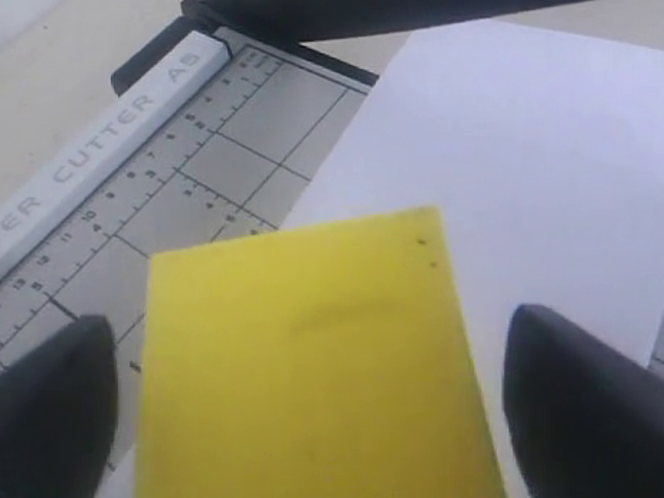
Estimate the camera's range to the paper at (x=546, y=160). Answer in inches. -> About 9.0 inches.
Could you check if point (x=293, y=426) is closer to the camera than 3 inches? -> Nope.
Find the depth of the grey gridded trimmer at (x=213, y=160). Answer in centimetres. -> About 24.9 centimetres.
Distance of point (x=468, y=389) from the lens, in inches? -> 5.1 inches or so.
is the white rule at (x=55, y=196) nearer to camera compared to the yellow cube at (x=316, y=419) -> Nope.
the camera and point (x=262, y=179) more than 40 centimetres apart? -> Nope.
